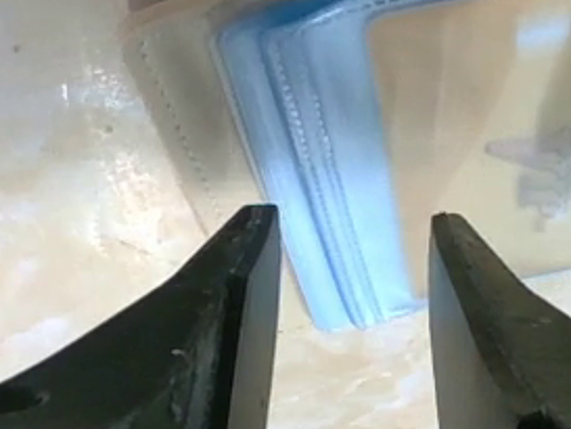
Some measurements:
Question: What distance is the yellow credit card at (536, 122) from the camera at?
A: 101mm
B: 226mm
C: 151mm
Answer: C

Question: Now determine: point (155, 19) or point (191, 137), which is farther from the camera?
A: point (155, 19)
B: point (191, 137)
Answer: B

Question: Between point (549, 388) and point (164, 346), how far is it?
A: 82mm
B: 25mm
C: 37mm
D: 55mm
Answer: C

Question: Determine the distance from the yellow credit card at (536, 122) to point (191, 137).
A: 59mm
B: 85mm
C: 29mm
D: 41mm
Answer: A

